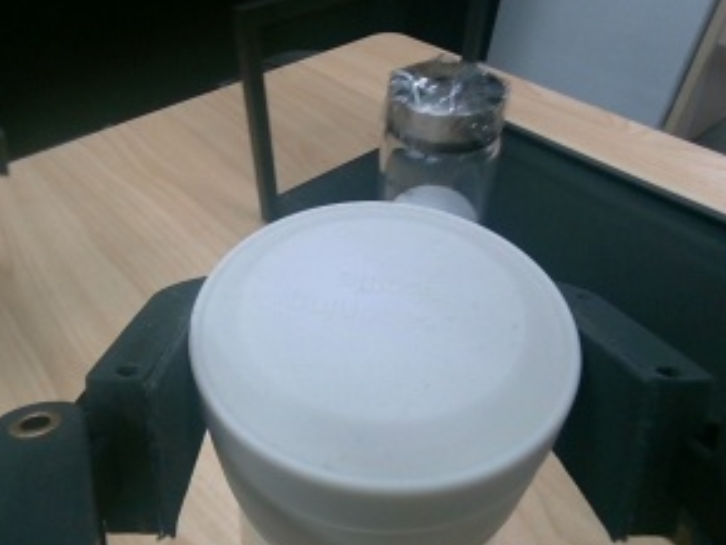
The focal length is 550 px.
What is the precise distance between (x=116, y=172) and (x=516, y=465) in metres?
0.46

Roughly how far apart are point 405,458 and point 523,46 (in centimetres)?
188.2

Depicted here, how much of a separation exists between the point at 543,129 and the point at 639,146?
8.0 centimetres

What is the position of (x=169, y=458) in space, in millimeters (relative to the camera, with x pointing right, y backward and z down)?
(-26, -72, 25)

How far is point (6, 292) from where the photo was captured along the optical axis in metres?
0.34

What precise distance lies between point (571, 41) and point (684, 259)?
58.00 inches

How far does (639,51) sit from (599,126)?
1212 mm

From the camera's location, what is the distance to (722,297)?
0.34m

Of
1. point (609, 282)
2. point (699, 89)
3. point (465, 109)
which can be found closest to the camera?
point (465, 109)

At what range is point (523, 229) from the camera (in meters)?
0.39

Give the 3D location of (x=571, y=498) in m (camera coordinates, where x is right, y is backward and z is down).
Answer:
(0.095, -0.255, 0.103)

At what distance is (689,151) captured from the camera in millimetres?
484

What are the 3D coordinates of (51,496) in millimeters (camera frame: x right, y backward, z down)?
(-31, -51, 22)

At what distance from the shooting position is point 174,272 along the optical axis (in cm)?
36.2

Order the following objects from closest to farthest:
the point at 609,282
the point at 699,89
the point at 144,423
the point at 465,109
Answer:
the point at 144,423
the point at 465,109
the point at 609,282
the point at 699,89

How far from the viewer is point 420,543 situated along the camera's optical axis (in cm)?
7.0

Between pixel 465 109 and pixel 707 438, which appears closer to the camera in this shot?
pixel 707 438

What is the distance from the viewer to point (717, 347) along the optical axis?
0.31 meters

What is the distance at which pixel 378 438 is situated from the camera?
68mm

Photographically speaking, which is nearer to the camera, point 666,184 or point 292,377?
point 292,377

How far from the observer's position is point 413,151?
10.90 inches

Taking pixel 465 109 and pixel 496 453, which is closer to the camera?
pixel 496 453
